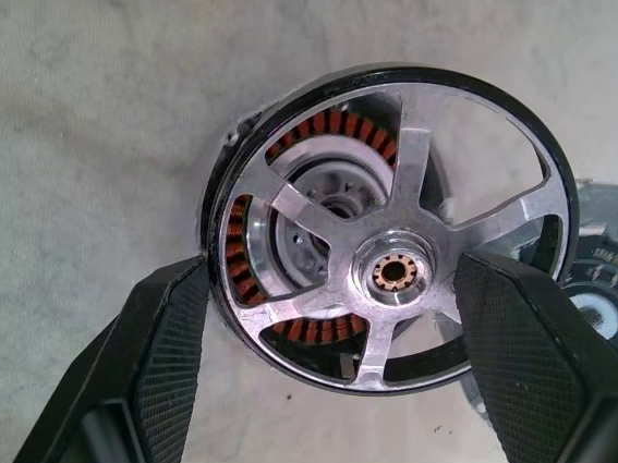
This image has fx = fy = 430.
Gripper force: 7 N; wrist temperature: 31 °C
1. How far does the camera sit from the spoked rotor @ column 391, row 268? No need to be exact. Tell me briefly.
Roughly 101 mm.
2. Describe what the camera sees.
Two black, ridged gripper fingers are on either side of a round silver part with spokes and a black rim. Behind it is a ring of copper-coloured windings around a metal centre, resting on a pale grey surface. Part of a see-through object shows at the right edge.
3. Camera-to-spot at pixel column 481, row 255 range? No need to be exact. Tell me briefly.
94 mm or so.
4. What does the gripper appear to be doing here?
It seems to be fitting a spoked metal rotor onto a motor base or lifting it off.
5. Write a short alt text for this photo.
A robot gripper holds a spoked metal wheel-like part over a motor with copper windings.
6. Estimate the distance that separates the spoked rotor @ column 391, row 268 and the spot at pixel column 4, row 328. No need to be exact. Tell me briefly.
Around 103 mm, point to point.
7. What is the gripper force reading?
7 N
